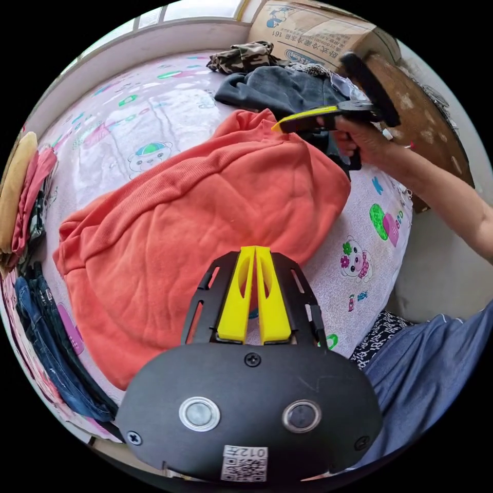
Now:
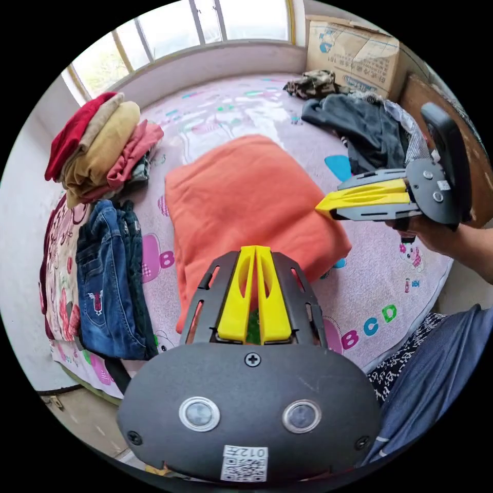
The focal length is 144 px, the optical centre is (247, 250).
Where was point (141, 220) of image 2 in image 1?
[50, 285]
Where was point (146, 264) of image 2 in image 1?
[70, 335]
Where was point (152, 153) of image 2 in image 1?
[47, 188]
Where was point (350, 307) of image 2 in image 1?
hidden
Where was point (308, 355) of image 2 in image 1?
on the gripper
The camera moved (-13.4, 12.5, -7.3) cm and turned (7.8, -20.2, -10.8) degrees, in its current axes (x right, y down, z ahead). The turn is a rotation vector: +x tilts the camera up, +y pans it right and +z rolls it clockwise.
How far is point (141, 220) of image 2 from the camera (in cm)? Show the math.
Same point in image 1: (50, 285)
Lens distortion: too large to triangulate
Depth by eye: about 37.7 cm
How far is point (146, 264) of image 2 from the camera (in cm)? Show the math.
Same point in image 1: (70, 335)
Lens distortion: too large to triangulate
Depth by eye: about 33.7 cm
